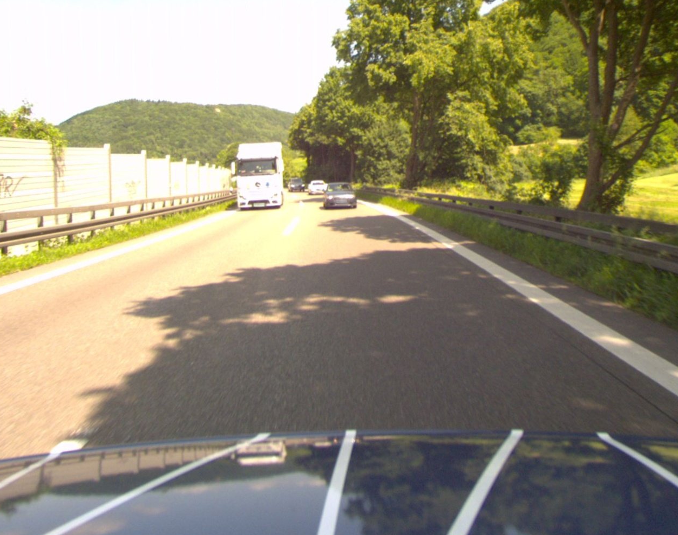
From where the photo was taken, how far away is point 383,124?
2131 inches

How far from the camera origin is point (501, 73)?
3173 centimetres

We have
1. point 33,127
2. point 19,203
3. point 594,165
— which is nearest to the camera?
point 594,165

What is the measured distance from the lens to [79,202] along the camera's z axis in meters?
16.8

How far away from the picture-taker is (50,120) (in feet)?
49.0

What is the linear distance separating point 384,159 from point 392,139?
8.75 feet

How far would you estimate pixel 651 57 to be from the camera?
12.3 m

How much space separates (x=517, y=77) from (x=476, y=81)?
273cm

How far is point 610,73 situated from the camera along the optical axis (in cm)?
1114

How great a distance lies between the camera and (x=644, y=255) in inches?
217

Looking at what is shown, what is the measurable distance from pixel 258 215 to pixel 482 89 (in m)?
16.3

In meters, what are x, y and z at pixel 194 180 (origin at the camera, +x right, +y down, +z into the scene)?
(-9.65, -5.90, 32.86)

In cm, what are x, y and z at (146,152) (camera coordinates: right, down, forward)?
(-900, -542, 2273)

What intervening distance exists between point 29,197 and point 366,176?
153 feet

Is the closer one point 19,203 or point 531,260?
point 531,260

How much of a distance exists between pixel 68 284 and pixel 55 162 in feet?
25.9

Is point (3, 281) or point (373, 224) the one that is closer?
point (3, 281)

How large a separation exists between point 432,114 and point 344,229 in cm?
2492

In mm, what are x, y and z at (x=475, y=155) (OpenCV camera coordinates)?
(8761, -7136, 30382)

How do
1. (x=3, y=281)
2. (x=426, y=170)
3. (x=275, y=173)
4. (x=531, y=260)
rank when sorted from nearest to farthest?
(x=531, y=260)
(x=3, y=281)
(x=275, y=173)
(x=426, y=170)

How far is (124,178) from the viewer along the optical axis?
2053 cm

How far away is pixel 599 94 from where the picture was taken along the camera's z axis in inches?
454

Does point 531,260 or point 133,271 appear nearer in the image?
point 531,260
